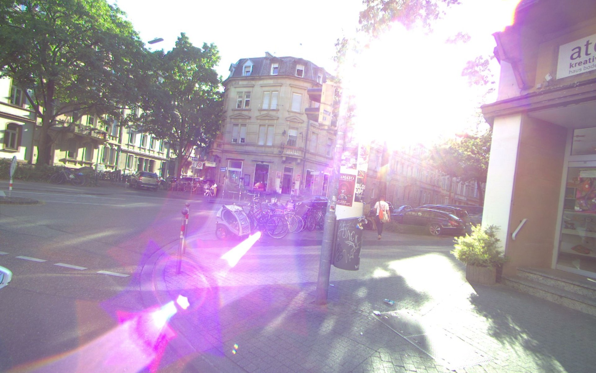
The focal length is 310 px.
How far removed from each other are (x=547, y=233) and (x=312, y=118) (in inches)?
213

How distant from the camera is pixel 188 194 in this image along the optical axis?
97.3 feet

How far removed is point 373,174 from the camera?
43.0 meters

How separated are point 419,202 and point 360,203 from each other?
1872 inches

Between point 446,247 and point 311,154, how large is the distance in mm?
22457

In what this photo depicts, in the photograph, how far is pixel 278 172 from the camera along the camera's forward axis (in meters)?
31.1

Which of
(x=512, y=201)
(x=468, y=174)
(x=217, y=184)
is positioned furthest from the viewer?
(x=468, y=174)

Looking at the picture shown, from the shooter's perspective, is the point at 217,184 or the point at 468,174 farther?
the point at 468,174

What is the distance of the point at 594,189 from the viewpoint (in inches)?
227

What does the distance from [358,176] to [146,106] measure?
21.3m

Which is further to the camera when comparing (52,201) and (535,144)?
(52,201)

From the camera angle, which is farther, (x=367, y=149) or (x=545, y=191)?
(x=367, y=149)

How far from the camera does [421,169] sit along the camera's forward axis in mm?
55235

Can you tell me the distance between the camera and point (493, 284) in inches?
226

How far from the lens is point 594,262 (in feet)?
28.1

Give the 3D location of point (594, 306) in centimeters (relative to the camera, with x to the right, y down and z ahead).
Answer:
(433, 157, 450)

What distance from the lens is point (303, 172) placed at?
31.9 meters

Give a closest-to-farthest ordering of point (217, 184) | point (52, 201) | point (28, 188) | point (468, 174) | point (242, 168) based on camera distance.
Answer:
1. point (52, 201)
2. point (28, 188)
3. point (242, 168)
4. point (217, 184)
5. point (468, 174)

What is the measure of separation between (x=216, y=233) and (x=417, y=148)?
50336mm

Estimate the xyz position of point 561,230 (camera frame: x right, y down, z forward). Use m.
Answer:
(5.29, 0.70, 6.18)

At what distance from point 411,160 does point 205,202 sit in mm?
38432

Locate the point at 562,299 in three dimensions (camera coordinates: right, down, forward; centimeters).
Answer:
(422, 162, 490)

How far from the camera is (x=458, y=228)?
16.4 meters
